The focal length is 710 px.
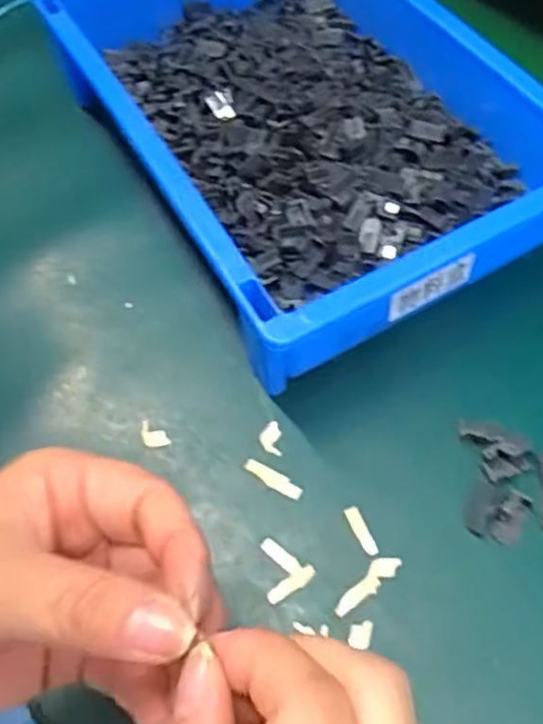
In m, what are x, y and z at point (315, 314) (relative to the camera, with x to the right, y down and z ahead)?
(0.019, -0.021, 0.298)

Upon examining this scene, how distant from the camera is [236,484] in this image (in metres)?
0.338

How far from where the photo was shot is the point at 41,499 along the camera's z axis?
8.60 inches

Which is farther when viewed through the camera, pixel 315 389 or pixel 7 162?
pixel 7 162

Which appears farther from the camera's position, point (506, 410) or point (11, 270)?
point (11, 270)

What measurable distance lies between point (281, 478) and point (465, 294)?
0.444 ft

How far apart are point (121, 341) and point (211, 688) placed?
248mm

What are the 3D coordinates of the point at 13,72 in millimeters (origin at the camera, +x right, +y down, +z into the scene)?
(-179, -203, 496)

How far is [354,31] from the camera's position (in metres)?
0.472

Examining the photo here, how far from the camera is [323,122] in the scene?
400mm

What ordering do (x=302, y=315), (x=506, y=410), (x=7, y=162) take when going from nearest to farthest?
1. (x=302, y=315)
2. (x=506, y=410)
3. (x=7, y=162)

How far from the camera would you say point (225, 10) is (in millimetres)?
491

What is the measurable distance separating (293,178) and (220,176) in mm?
45

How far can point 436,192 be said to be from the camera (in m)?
0.388

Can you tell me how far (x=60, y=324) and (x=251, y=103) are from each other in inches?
6.66

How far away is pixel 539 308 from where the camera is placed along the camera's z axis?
360 millimetres

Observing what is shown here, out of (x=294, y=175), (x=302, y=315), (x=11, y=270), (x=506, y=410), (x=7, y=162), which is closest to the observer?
(x=302, y=315)

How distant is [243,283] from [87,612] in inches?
6.30

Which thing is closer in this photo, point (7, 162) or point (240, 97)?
point (240, 97)

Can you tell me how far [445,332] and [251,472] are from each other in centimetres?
11.9

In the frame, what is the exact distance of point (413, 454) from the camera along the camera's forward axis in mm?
330

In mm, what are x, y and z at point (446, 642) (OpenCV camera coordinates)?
(72, 113, 295)

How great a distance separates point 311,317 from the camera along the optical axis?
29.7 cm
